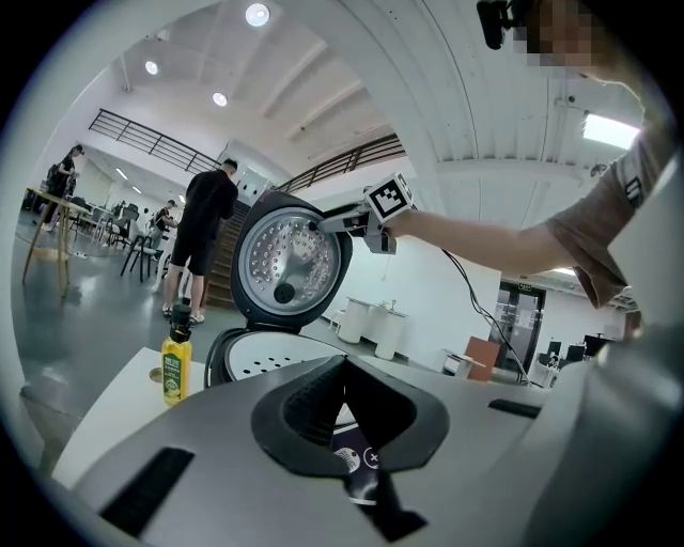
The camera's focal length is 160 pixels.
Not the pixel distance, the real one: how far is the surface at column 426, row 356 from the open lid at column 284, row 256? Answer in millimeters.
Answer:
2717 millimeters
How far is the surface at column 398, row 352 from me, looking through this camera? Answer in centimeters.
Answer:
250.9 centimeters
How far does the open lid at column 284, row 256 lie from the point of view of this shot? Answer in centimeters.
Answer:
32.9 centimeters
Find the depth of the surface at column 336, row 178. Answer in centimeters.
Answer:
270.8 centimeters
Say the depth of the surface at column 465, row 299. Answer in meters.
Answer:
2.085 meters
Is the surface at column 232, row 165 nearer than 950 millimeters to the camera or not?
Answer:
no
